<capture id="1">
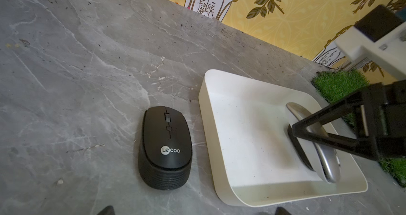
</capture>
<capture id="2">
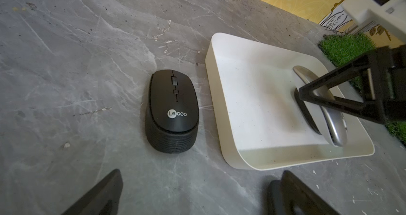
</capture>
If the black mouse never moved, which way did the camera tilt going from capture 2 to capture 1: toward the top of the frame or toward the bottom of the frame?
toward the top of the frame
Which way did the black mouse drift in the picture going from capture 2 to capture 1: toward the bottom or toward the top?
toward the bottom
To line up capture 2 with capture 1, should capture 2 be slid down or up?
down
